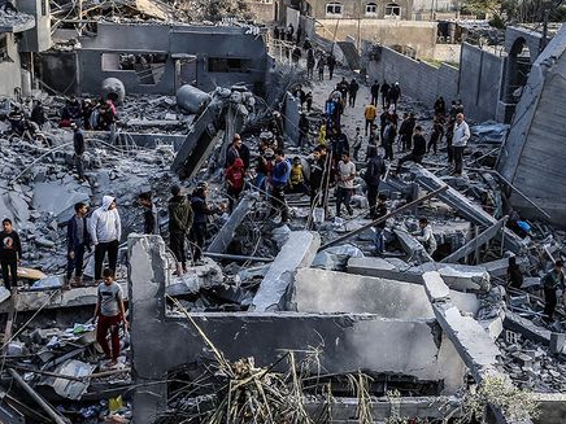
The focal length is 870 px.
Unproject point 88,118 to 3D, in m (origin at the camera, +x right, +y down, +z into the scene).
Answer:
(-5.08, -2.40, 23.71)

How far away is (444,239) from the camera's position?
14.0m

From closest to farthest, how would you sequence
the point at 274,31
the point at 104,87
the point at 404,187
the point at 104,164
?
1. the point at 404,187
2. the point at 104,164
3. the point at 104,87
4. the point at 274,31

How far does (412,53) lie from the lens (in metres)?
36.4

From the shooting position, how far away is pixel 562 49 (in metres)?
15.5

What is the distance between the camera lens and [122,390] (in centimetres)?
961

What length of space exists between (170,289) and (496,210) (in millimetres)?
7156

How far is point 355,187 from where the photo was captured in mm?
16126

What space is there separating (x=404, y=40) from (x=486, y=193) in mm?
23711

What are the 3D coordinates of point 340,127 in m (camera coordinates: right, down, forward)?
(1.26, -1.77, 18.83)

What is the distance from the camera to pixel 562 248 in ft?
48.5

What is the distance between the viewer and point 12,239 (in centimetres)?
1151

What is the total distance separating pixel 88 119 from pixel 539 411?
18035 mm

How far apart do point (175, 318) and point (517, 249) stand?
7.37 meters

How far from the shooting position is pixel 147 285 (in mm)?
8515

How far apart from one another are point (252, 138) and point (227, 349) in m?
13.1

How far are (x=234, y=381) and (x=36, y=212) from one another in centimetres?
1165

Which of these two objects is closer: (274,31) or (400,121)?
(400,121)

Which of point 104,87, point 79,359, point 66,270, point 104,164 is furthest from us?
point 104,87

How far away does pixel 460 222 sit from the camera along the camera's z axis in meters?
14.9

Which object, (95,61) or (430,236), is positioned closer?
(430,236)

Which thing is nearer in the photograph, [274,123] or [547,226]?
[547,226]

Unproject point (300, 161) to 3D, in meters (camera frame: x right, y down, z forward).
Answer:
(0.34, -0.90, 16.20)
